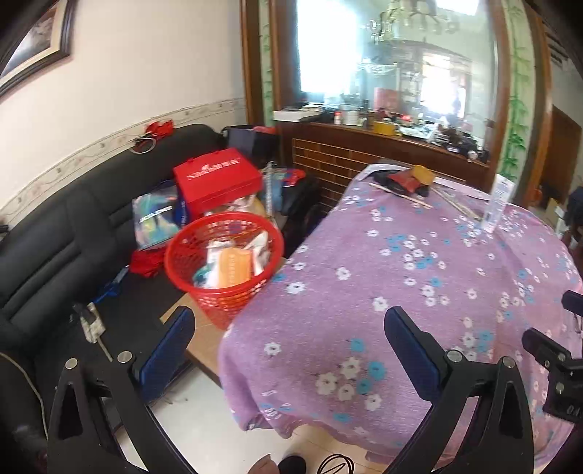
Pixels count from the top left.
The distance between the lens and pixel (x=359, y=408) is 190 millimeters.
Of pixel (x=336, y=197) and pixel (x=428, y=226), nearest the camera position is pixel (x=428, y=226).
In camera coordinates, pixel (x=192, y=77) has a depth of 1105 millimeters.
